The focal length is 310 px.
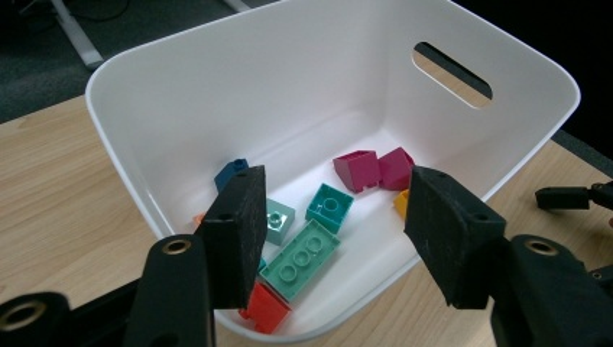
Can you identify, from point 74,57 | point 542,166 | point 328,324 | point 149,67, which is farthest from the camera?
point 74,57

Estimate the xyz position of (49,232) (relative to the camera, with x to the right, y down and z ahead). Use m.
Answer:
(-0.216, 0.049, 0.261)

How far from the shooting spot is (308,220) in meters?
0.27

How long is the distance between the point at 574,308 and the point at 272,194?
10.05 inches

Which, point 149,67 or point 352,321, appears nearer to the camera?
point 149,67

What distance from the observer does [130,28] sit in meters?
1.46

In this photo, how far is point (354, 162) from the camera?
0.957ft

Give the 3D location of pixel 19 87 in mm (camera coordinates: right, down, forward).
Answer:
(-1101, -333, 1194)

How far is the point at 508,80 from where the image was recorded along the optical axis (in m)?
0.23

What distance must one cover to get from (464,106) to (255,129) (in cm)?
18.6

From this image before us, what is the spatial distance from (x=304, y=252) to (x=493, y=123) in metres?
0.19

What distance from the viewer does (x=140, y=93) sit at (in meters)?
0.19

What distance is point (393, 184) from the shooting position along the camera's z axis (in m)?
0.30

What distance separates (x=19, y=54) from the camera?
129.3 cm

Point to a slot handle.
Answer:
[453,68]

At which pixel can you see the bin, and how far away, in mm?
(289,87), 283 mm

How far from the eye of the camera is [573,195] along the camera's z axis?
29.4 cm

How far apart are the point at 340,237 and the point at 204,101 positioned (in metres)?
0.16

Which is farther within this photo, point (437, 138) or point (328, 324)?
point (437, 138)
